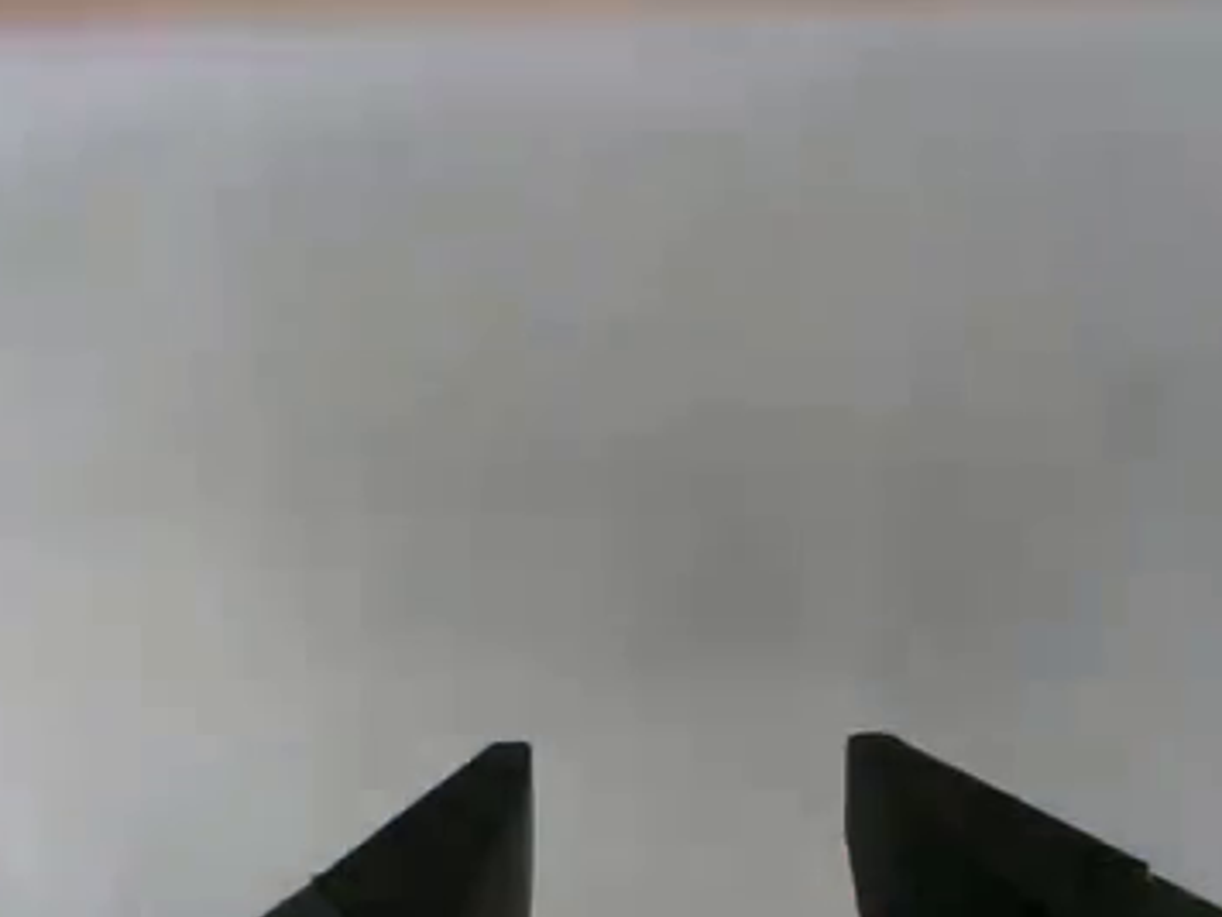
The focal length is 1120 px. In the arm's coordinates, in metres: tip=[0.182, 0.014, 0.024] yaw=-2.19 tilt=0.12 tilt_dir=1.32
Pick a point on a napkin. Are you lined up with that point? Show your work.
Napkin: at (681, 448)
Where the gripper would land: (700, 637)
Gap right in the image ≈ -0.003 m
Gap up in the image ≈ 0.025 m
Image right, in the arm's axes = (cos(yaw), sin(yaw)) = (cos(-2.19), sin(-2.19)) = (-0.580, -0.814)
Image up, in the arm's axes = (-sin(yaw), cos(yaw)) = (0.814, -0.580)
Move = gap right × image right + gap up × image up = -0.003 × (-0.580, -0.814) + 0.025 × (0.814, -0.580) = (0.022, -0.012) m
Goal = tip + move = (0.182, 0.014) + (0.022, -0.012) = (0.204, 0.002) m
Length of the move = √(0.022² + (-0.012)²) = 0.025 m
Lined up (within 0.02 m)? 0.025 ≥ 0.02, so no
